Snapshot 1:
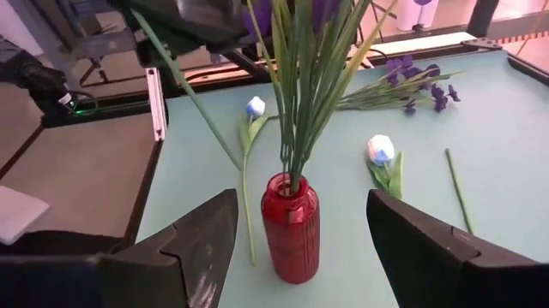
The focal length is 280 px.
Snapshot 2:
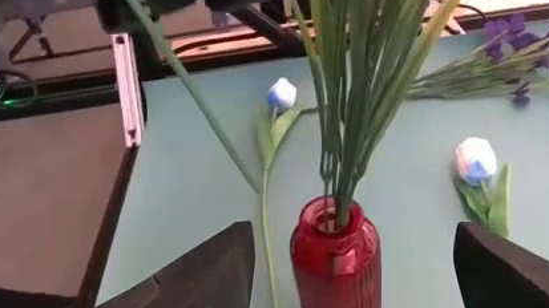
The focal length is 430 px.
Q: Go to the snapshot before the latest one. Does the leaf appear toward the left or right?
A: right
